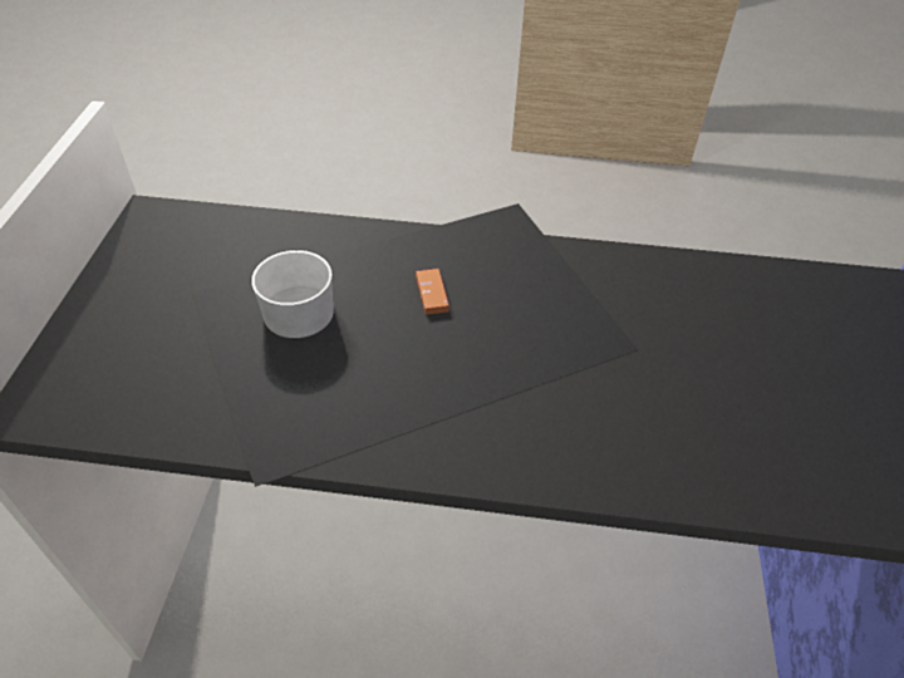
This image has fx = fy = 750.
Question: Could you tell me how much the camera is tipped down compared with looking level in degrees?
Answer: 48

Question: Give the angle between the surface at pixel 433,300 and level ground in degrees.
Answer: 2

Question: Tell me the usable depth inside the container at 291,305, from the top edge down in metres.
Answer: 0.07

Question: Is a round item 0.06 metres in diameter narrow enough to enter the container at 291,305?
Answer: yes

